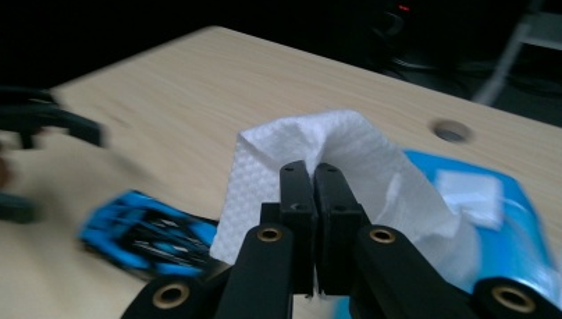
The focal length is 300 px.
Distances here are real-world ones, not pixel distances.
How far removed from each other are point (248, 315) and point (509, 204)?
225 millimetres

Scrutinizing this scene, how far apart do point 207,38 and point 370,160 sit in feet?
2.025

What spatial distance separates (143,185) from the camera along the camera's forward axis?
0.331 m

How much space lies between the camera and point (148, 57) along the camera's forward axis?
0.581 m

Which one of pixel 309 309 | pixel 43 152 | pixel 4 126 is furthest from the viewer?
pixel 43 152

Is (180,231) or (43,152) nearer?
(180,231)

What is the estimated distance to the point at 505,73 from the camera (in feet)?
5.728

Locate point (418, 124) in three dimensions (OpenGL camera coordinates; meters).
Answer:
(0.178, 0.045, -0.394)

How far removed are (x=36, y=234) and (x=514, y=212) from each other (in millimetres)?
404

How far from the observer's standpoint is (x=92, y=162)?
0.363 meters

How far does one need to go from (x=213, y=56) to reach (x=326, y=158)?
0.523 m

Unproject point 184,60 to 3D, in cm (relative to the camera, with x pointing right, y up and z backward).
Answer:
(-18.0, 18.4, -56.3)

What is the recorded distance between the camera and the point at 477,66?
6.119 feet

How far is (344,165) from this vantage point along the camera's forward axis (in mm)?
111

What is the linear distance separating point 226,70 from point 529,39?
168.1 cm

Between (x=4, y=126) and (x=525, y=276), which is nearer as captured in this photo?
(x=525, y=276)

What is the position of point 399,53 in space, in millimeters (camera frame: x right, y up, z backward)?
(767, 683, -1960)

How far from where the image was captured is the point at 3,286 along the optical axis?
0.822 feet

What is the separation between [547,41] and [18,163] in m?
2.008

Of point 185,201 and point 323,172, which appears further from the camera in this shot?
point 185,201

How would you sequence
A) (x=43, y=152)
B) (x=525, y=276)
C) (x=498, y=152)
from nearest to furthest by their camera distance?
(x=525, y=276)
(x=498, y=152)
(x=43, y=152)

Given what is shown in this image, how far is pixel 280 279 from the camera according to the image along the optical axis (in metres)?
0.053

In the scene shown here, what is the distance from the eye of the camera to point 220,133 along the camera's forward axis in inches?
15.60
